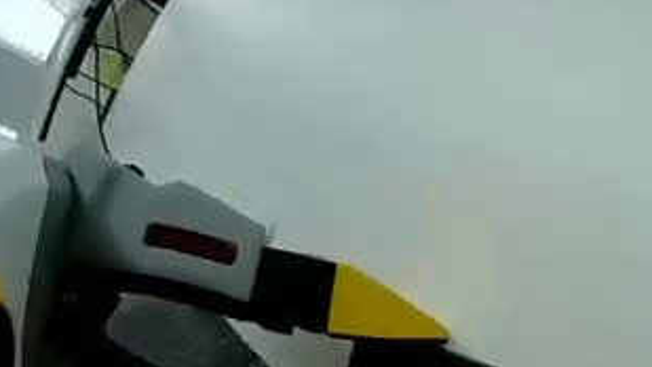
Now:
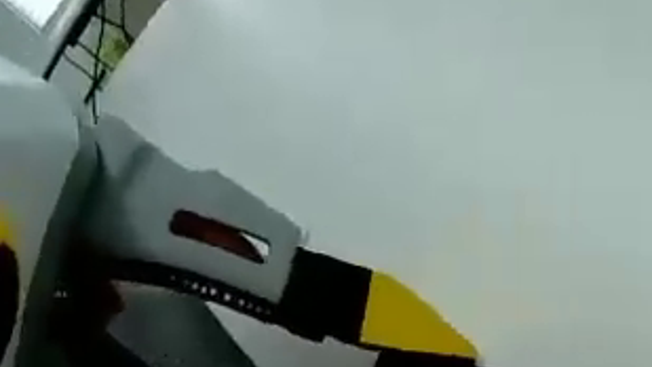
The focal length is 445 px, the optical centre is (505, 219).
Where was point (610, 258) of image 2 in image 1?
[577, 227]
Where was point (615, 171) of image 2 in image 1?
[579, 136]
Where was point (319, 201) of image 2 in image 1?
[302, 195]
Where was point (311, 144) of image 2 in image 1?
[292, 140]
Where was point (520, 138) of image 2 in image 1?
[483, 111]
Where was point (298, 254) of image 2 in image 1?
[264, 253]
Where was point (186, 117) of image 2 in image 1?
[182, 126]
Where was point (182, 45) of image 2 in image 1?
[174, 57]
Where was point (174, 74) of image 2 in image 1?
[169, 87]
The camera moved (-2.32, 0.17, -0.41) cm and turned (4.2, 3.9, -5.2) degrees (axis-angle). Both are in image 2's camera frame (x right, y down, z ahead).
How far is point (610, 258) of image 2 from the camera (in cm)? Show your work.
Same point in image 1: (577, 227)
Lens distortion: small
With the camera's turn undone = (577, 227) rotated by (-4.2, -3.9, 5.2) degrees = (544, 265)
Disparity in x = 544 - 610 = -66 px
Pixels from centre = 544 - 505 = 39 px
Depth = (focal length · move right - pixels from centre · move ahead) / disparity = (445 · (-2.32) - 39 · (-0.41)) / (-66) = (-1032.4 - (-15.99)) / (-66) = -1016.41 / (-66) = 15.4 cm
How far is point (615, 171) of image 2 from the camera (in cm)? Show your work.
Same point in image 1: (579, 136)
Lens distortion: small
With the camera's turn undone = (579, 136) rotated by (-4.2, -3.9, 5.2) degrees = (553, 175)
Disparity in x = 553 - 615 = -62 px
Pixels from centre = 553 - 505 = 48 px
Depth = (focal length · move right - pixels from centre · move ahead) / disparity = (445 · (-2.32) - 48 · (-0.41)) / (-62) = (-1032.4 - (-19.68)) / (-62) = -1012.72 / (-62) = 16.3 cm
